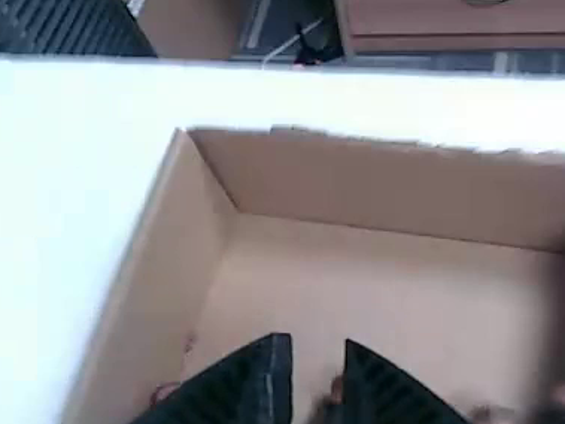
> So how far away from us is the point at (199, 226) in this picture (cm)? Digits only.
23.4
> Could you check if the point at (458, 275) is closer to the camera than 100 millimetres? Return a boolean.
false
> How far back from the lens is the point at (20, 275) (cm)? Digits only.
27.5
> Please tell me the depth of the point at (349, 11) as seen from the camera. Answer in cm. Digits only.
122.9
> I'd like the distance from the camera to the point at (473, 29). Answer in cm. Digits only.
120.4
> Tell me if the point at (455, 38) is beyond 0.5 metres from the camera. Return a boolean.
true
